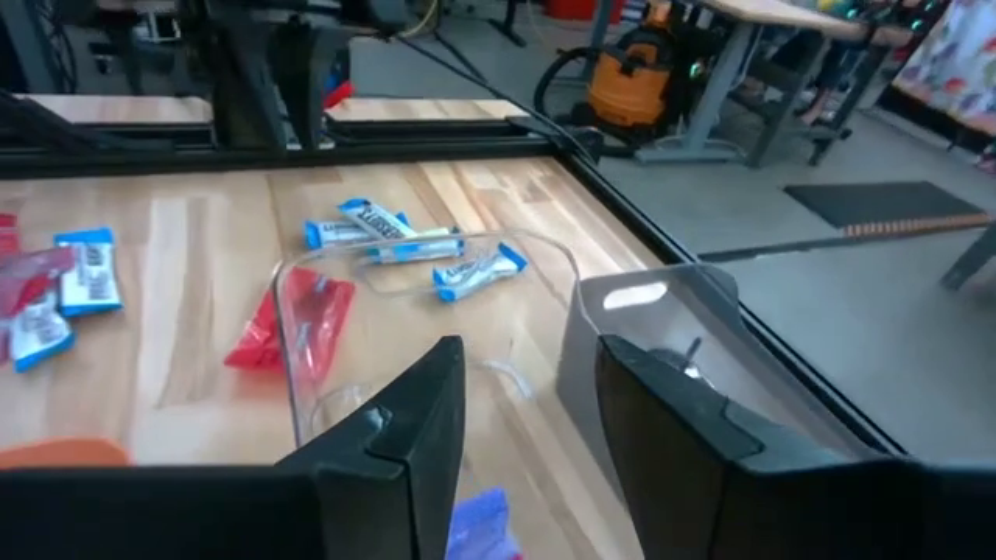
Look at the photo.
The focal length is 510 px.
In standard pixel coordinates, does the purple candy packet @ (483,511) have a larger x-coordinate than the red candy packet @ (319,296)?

yes

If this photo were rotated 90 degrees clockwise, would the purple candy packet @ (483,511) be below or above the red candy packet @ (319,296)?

below

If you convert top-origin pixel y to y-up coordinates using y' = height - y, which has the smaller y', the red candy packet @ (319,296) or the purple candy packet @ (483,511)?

the purple candy packet

